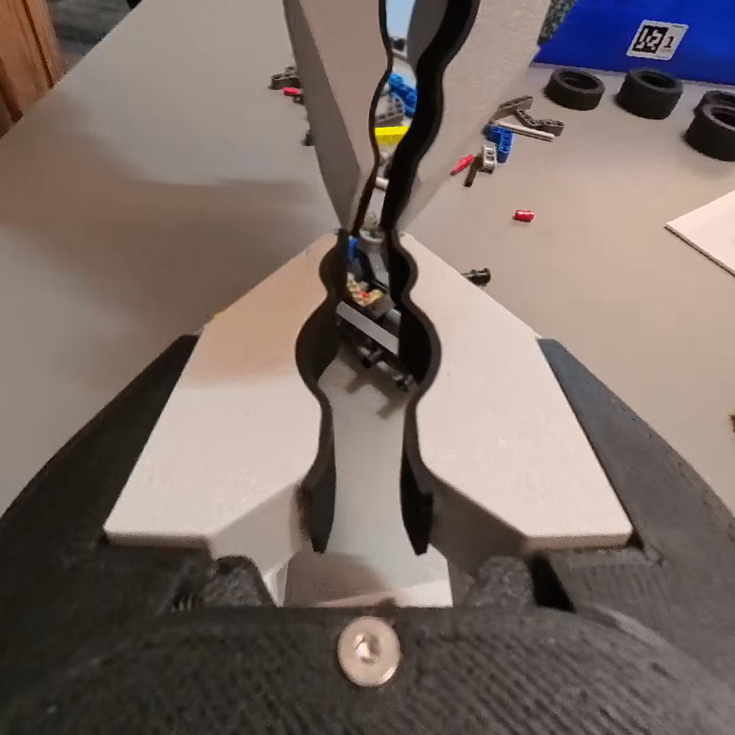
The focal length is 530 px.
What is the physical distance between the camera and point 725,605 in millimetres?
62

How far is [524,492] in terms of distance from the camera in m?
0.072

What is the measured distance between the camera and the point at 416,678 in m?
0.053

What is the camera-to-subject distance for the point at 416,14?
15.5 centimetres

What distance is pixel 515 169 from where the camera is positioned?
12.55 inches

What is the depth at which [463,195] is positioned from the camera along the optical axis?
0.295 metres

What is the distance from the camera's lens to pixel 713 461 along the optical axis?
0.215 meters

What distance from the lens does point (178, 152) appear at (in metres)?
0.286

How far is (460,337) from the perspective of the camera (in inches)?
3.72

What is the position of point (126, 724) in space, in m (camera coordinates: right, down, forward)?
(-0.020, 0.029, 0.051)

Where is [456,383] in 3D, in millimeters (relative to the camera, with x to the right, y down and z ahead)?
(14, 1, 86)
